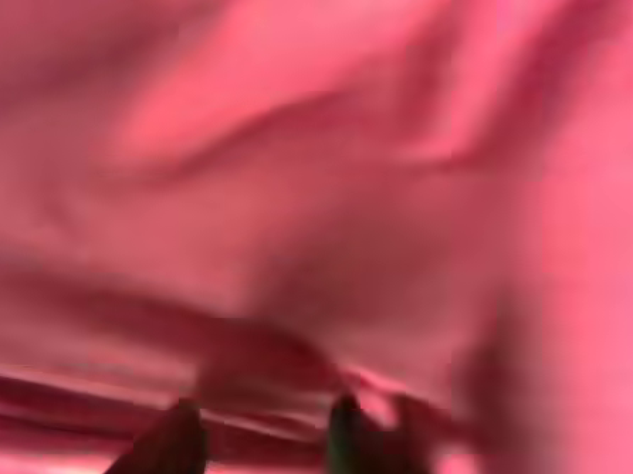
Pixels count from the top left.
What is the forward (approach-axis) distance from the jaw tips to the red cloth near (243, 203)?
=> 8 mm.
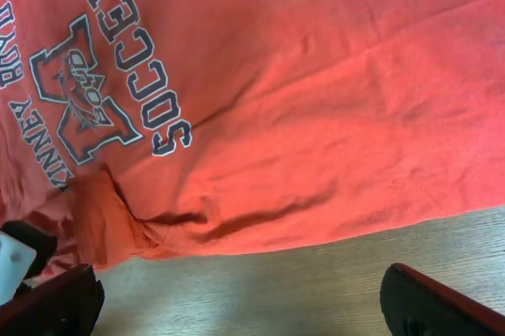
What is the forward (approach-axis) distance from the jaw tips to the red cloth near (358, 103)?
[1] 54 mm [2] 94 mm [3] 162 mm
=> [3] 162 mm
